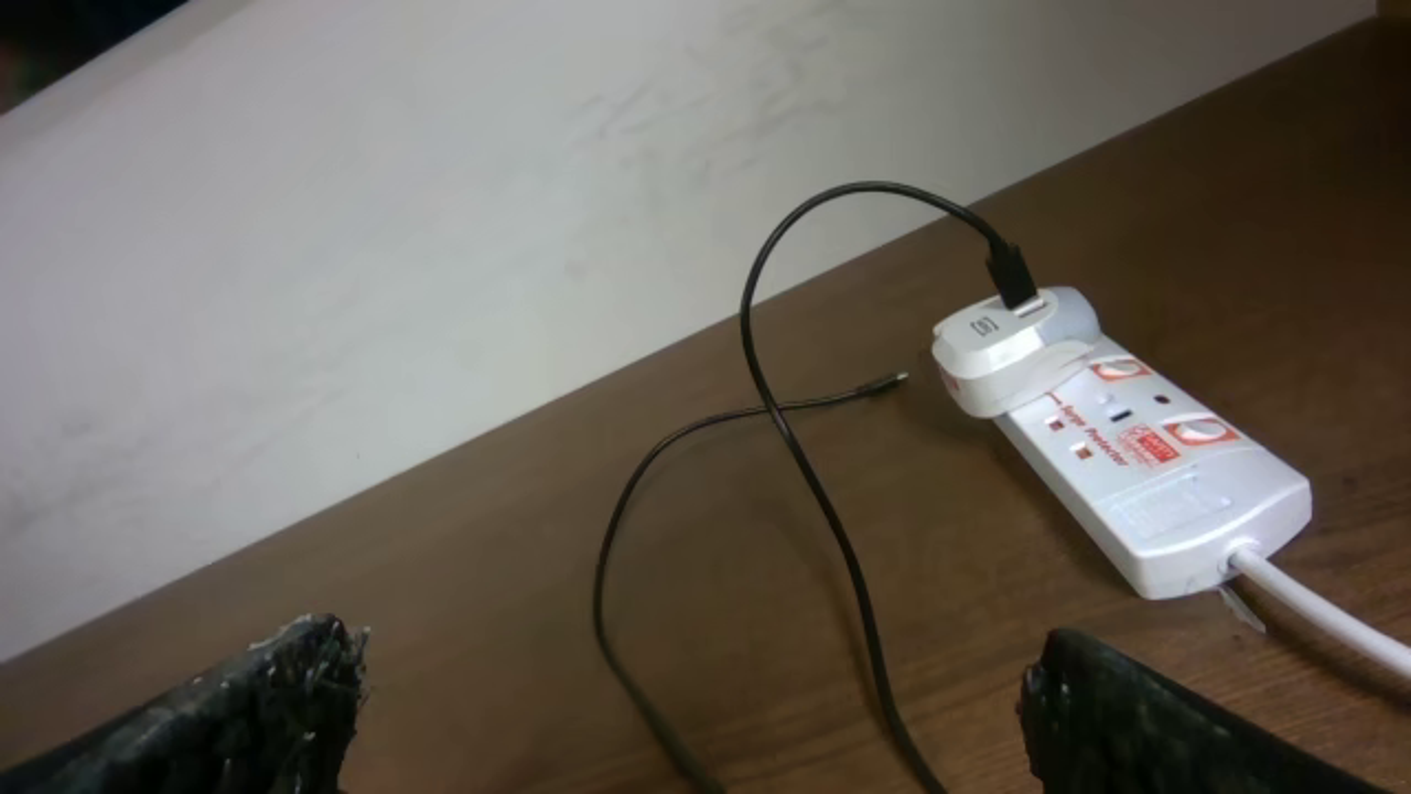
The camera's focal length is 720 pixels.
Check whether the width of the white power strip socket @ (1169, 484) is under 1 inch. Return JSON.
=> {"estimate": false}
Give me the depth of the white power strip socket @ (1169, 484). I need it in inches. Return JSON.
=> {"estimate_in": 10}
